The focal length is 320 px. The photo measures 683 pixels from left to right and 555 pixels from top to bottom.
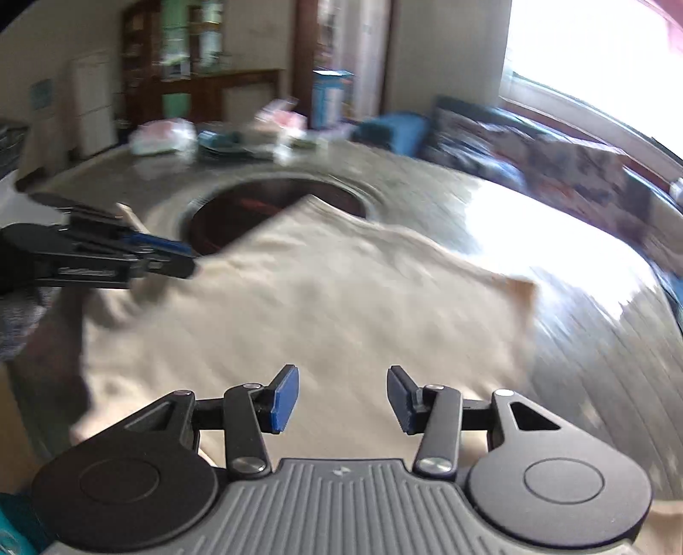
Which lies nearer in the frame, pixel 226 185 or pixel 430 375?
pixel 430 375

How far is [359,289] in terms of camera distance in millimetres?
270

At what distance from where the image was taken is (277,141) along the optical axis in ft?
1.754

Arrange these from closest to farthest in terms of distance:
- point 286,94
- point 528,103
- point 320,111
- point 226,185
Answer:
1. point 226,185
2. point 528,103
3. point 286,94
4. point 320,111

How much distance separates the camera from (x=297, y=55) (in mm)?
1965

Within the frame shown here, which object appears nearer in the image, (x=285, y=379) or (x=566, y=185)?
(x=285, y=379)

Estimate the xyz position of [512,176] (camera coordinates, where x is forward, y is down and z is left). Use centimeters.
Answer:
(144.7, -64.9, -91.8)

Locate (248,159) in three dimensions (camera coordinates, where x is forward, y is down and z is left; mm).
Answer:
(518, -247, 170)

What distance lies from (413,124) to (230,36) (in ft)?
6.812

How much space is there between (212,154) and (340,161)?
0.243 metres

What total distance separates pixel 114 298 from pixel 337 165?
1.350ft

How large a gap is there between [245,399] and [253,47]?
302.2 cm

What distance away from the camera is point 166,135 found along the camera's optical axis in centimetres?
54.1

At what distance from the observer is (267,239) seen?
318 millimetres

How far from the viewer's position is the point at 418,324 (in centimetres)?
24.4

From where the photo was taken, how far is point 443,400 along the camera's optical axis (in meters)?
0.089

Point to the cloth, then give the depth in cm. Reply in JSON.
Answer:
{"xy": [320, 308], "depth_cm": 25.1}

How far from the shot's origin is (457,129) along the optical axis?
1.609m
